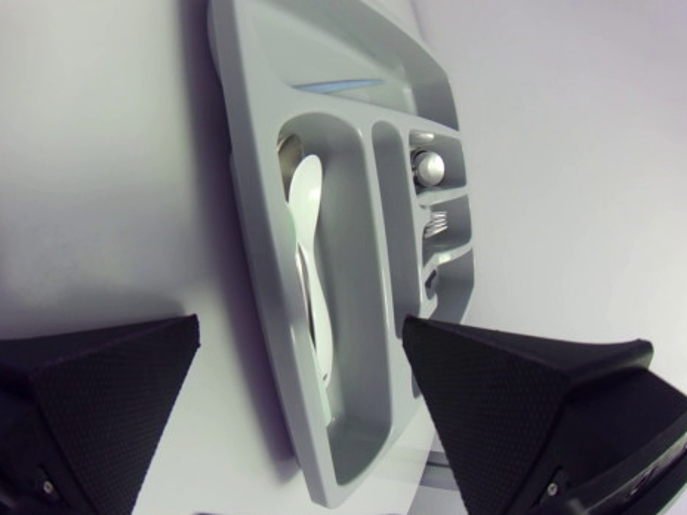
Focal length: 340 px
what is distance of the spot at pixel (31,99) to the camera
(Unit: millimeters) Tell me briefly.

About 56 mm from the camera.

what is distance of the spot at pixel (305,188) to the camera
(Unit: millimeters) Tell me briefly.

About 149 mm from the camera.

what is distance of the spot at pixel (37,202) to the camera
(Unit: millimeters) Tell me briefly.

About 63 mm from the camera.

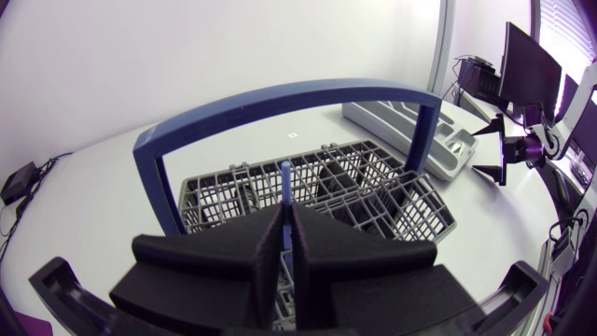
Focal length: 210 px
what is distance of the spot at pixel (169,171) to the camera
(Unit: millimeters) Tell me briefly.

About 374 mm from the camera.

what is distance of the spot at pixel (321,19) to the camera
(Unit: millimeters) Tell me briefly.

About 631 mm from the camera.

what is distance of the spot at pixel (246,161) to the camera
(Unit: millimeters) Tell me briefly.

About 404 mm from the camera.

